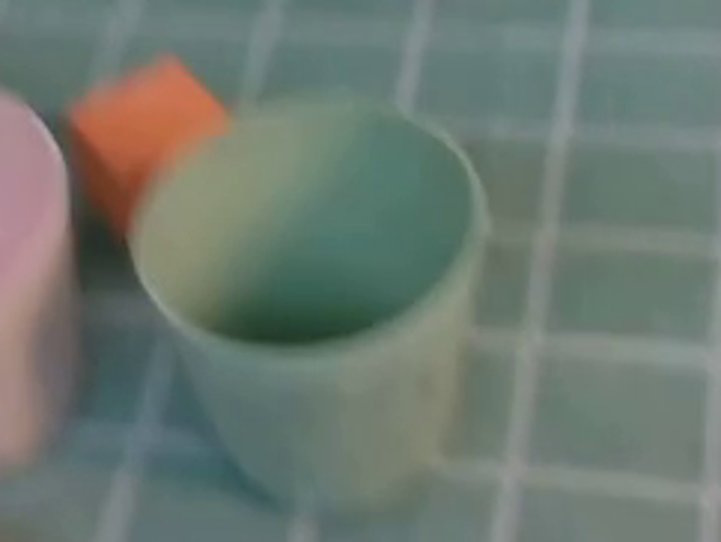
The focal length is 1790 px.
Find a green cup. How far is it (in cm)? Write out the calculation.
Position in the image: (308, 254)
Edges: (251, 111), (426, 470)
Span in pixels = sqrt((426 - 251)^2 + (470 - 111)^2) = 399 px
Physical span ≈ 9.6 cm
Depth = focal length * physical span / span in pixels = 1790 * 9.6 / 399 = 43.1 cm
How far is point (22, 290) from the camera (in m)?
0.40
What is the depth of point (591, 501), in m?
0.43
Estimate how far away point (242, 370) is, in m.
0.38
